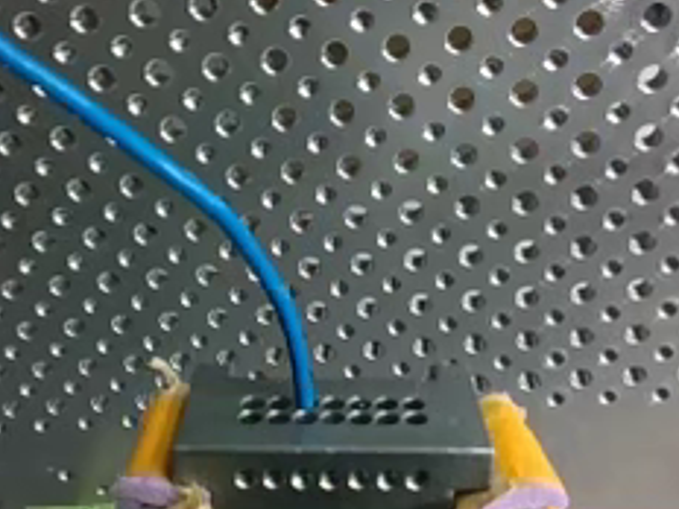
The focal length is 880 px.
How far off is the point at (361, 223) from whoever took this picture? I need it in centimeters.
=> 32.3cm
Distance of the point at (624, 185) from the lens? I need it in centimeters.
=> 30.7cm
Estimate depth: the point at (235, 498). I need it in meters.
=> 0.113m
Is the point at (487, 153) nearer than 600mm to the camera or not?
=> yes
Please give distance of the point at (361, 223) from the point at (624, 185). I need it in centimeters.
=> 9.2cm
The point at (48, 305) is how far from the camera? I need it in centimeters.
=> 35.5cm
